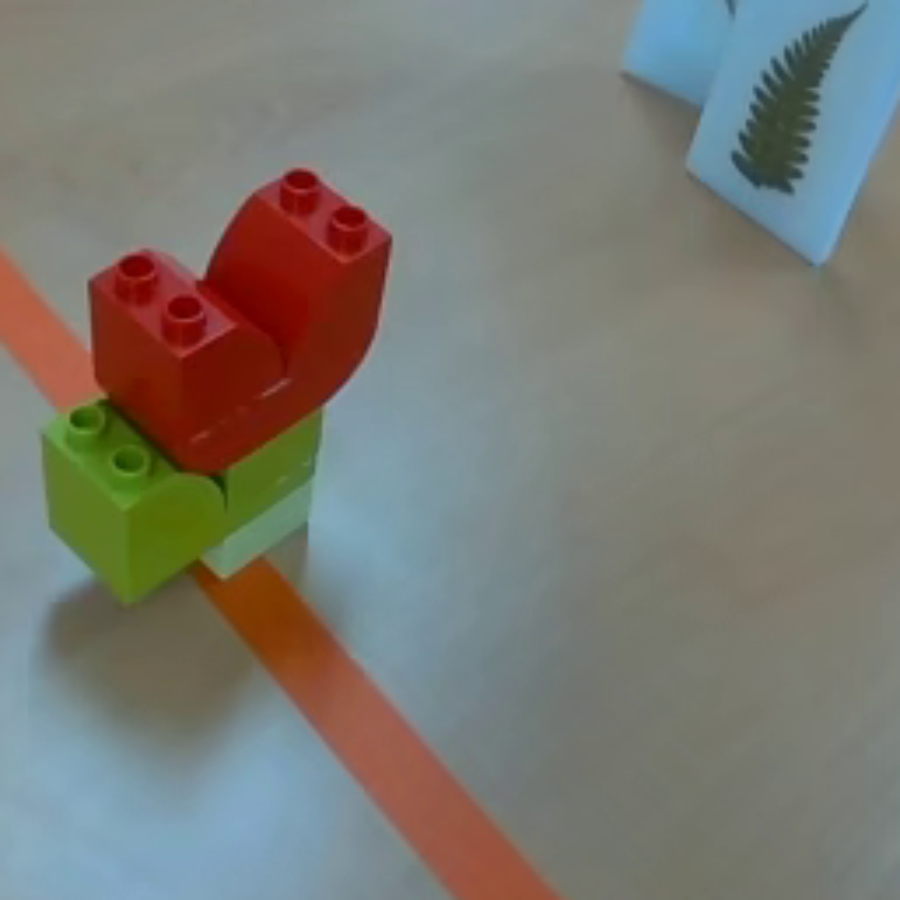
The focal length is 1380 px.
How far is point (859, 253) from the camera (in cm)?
48.0
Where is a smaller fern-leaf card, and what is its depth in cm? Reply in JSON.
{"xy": [789, 96], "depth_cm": 45.6}
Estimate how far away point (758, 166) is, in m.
0.48
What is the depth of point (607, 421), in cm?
41.3
